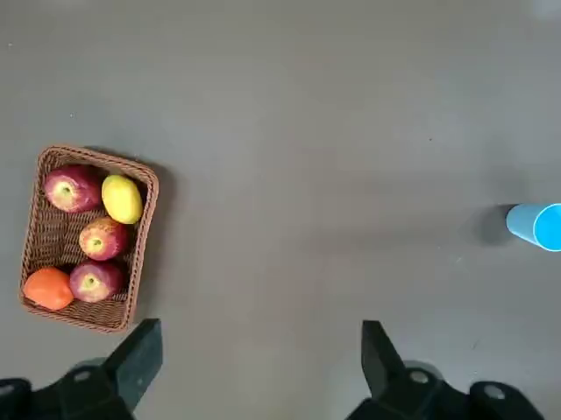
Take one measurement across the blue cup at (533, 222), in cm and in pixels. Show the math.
Actual size ≈ 6.5 cm
Edges: (533, 204), (533, 243)
Size in the image = 243 − 204 = 39 px
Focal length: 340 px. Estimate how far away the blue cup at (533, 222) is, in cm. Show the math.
Distance = focal length × actual size / size in the image = 340 × 6.5 / 39 = 56.7 cm
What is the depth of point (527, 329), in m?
0.640
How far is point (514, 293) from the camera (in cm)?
63.0
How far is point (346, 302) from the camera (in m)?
0.634
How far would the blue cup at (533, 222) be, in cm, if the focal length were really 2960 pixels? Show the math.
Distance = focal length × actual size / size in the image = 2960 × 6.5 / 39 = 493.3 cm
